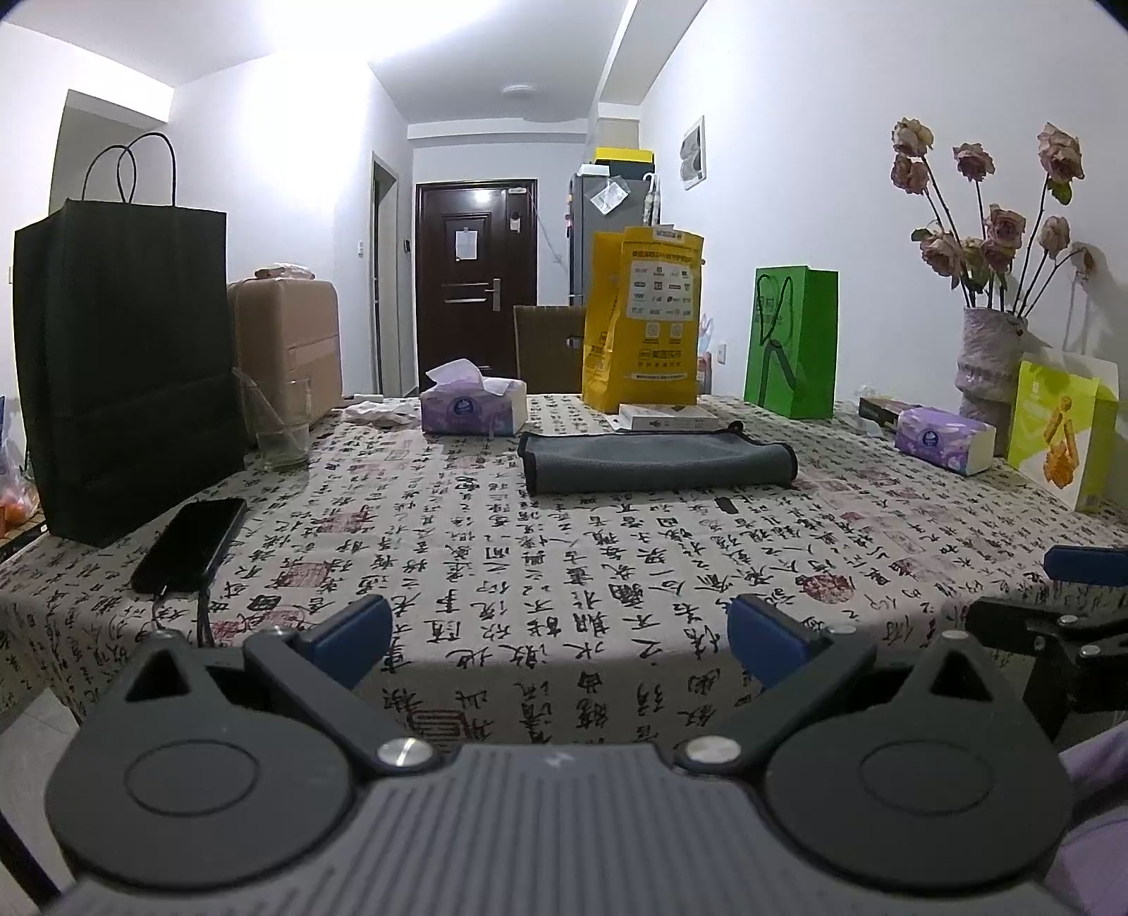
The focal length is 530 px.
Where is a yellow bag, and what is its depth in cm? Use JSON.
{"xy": [644, 304], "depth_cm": 78.3}
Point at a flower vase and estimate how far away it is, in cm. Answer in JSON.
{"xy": [992, 351], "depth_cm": 60.6}
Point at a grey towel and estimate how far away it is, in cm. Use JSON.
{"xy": [620, 462], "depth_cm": 51.3}
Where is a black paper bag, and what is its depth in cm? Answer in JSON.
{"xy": [123, 421], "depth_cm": 36.7}
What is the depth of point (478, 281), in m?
4.720
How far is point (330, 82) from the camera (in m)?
2.307
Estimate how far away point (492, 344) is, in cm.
489.0
